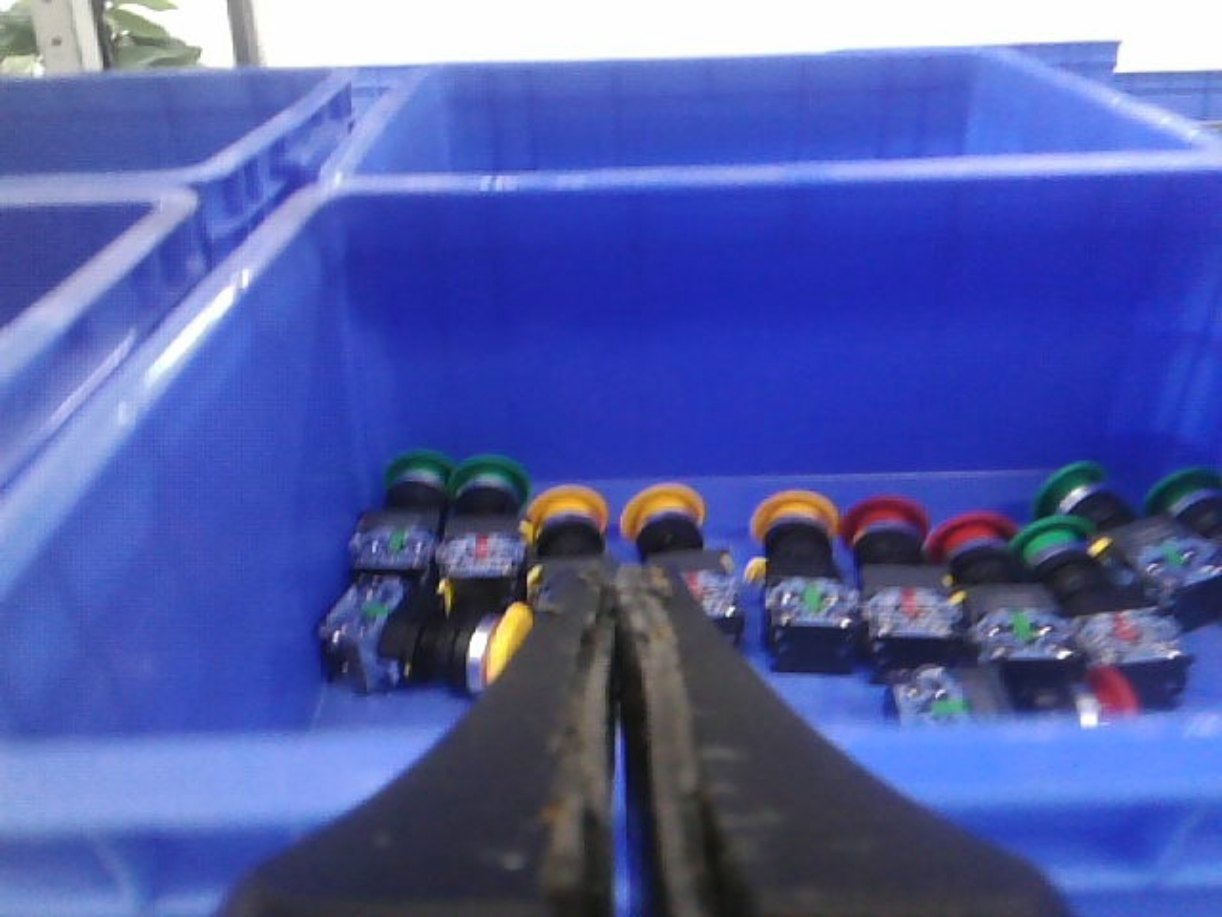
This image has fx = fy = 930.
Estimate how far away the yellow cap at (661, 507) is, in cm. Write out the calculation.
Physical size ~ 3.7 cm
Opposite edges: (621, 517), (701, 499)
Size in pixels = sqrt((701 - 621)**2 + (517 - 499)**2) = 82 px
Depth = focal length * physical size / size in pixels = 930 * 3.7 / 82 = 42.0 cm
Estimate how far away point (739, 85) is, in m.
0.69
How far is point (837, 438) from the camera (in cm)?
47.4
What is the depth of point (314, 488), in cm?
36.5
